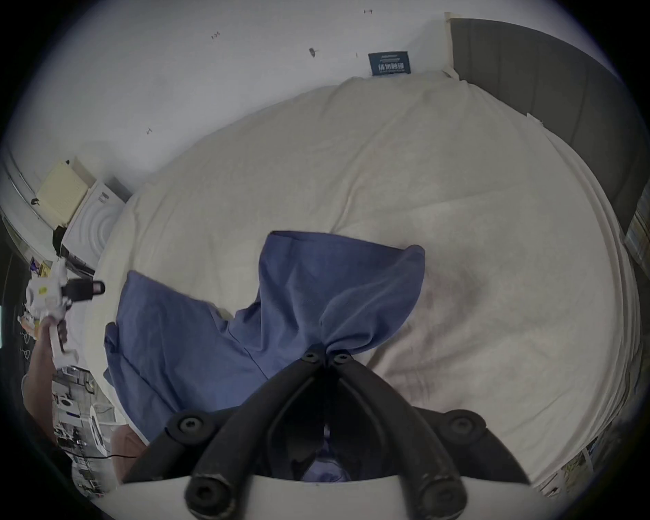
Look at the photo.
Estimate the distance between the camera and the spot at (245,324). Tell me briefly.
The spot at (245,324) is at a depth of 0.188 m.
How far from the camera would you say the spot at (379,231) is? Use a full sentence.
Measured from the camera, the spot at (379,231) is 0.198 m away.
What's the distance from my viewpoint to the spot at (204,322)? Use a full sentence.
From the viewpoint of this photo, the spot at (204,322) is 0.212 m away.
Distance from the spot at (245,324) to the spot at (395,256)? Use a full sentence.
The direct distance between the spot at (395,256) and the spot at (245,324) works out to 0.166 m.
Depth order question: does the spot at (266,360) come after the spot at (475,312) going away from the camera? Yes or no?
yes
